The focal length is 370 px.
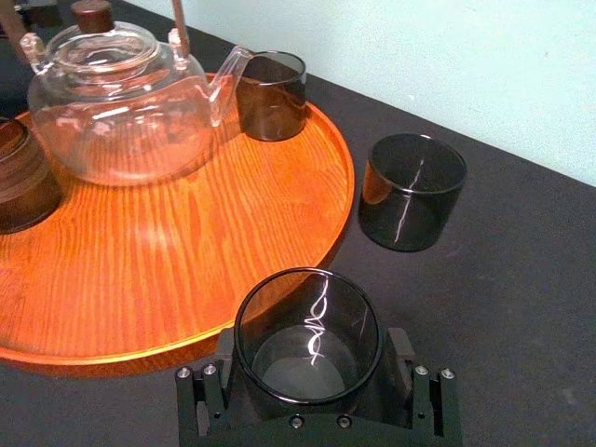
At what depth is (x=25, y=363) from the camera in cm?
19.1

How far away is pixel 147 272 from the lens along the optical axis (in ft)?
0.809

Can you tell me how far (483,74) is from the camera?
339mm

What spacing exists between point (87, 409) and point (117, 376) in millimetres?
20

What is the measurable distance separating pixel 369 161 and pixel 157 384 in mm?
185

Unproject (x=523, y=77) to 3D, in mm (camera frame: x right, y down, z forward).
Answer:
(197, -133, 319)

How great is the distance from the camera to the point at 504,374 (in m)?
0.204

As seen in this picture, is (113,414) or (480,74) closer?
(113,414)

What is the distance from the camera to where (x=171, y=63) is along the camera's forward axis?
281mm

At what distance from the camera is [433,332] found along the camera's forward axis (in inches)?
8.70

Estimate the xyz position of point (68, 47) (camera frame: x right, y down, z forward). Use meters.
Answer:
(-0.169, -0.133, 0.265)

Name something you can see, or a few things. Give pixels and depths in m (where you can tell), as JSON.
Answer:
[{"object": "round wooden tray", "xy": [187, 252], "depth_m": 0.258}, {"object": "dark smoked glass", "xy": [307, 336]}]

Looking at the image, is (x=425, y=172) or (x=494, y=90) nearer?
(x=425, y=172)

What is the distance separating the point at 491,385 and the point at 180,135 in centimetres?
27.1

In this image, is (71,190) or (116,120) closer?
(116,120)

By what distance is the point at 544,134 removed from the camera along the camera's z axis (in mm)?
333

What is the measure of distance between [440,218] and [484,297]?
0.059m

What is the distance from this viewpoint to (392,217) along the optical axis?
24.5cm
